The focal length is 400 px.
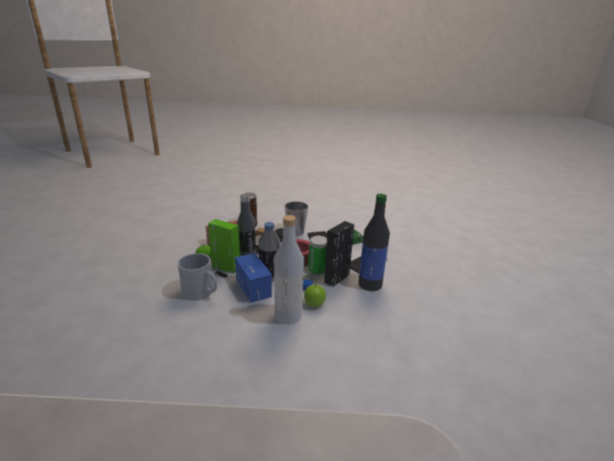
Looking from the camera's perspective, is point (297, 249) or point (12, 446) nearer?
point (12, 446)

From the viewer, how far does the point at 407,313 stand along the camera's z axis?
112.4 cm

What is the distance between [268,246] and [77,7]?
1.954 m

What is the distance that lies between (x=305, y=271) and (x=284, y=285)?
0.295 metres

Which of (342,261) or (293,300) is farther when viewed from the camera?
(342,261)

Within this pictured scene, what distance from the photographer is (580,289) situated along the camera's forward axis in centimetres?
125.8

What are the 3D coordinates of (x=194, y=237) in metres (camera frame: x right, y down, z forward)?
(-0.421, 0.027, 1.478)

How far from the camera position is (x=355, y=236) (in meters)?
1.464

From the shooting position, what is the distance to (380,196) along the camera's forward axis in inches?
43.39

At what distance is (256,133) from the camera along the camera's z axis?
288.7 centimetres

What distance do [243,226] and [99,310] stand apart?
473 mm

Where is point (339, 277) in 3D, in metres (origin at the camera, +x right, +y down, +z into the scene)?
(0.100, 0.145, 1.235)

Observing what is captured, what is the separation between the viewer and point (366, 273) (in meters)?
1.192

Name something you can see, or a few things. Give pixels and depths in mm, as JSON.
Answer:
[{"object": "cup", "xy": [298, 215], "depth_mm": 1461}, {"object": "bottle", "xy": [269, 247], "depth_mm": 1182}]

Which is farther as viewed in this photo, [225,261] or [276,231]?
[276,231]

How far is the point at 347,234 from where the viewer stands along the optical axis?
1191mm

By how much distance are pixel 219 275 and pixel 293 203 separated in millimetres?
430

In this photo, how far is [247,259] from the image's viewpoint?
1.200 meters
